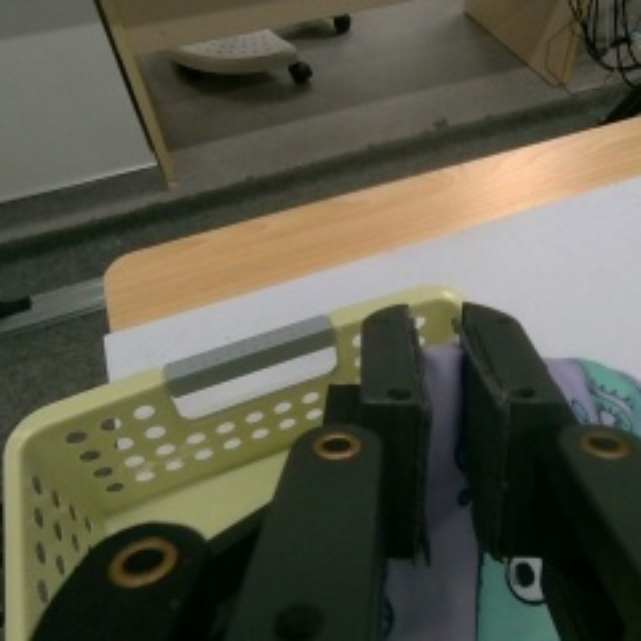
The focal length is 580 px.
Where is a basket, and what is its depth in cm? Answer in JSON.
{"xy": [118, 460], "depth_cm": 27.5}
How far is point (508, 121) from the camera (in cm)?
158.1
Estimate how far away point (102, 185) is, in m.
1.38
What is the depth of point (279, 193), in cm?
140.0
